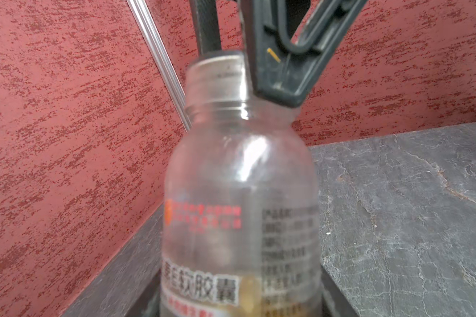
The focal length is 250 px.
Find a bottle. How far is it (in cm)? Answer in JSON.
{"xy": [241, 291], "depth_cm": 5.8}
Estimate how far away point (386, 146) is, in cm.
50.2
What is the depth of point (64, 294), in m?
0.462
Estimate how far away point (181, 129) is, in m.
0.798
